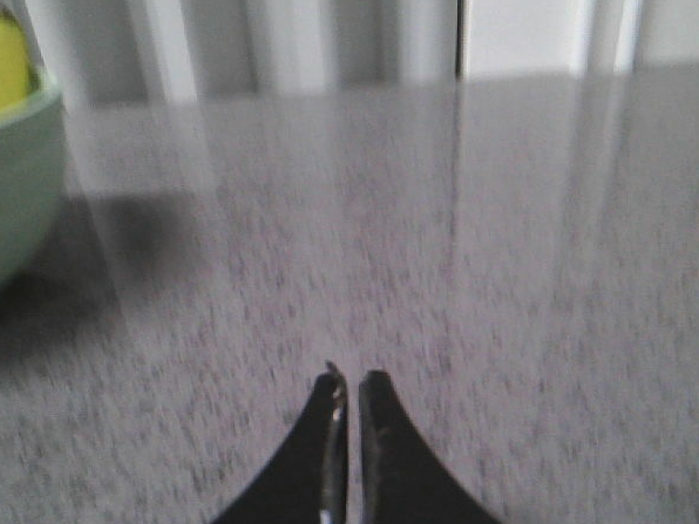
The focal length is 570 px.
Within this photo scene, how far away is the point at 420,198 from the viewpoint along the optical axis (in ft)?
1.163

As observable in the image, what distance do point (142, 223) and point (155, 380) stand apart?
0.504 ft

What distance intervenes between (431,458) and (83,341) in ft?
0.683

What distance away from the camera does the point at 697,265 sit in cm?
26.8

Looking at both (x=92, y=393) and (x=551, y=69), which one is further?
(x=551, y=69)

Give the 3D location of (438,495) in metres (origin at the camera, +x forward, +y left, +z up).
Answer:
(0.072, -0.011, -0.029)

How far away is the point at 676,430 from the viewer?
0.609 feet

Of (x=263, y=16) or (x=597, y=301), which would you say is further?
(x=263, y=16)

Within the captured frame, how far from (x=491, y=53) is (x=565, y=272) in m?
0.417

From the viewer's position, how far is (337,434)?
0.088 metres

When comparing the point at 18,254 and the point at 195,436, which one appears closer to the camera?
the point at 195,436

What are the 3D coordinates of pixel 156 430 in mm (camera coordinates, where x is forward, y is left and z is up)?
(199, 67, -58)

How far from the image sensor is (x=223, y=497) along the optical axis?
17.4 centimetres

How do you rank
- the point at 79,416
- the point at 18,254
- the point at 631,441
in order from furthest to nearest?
the point at 18,254
the point at 79,416
the point at 631,441

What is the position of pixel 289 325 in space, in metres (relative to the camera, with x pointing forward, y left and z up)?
(0.248, 0.026, -0.027)

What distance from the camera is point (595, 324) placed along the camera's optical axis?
23.6cm

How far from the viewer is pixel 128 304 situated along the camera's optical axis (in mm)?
271

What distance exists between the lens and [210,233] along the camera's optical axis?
331 millimetres

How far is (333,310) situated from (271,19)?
1.501 ft

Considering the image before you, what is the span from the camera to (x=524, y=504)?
0.545 ft

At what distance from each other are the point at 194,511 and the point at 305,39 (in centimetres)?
53.8

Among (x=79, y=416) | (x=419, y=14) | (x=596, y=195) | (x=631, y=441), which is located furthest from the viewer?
(x=419, y=14)

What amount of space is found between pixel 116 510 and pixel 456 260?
18.4 centimetres
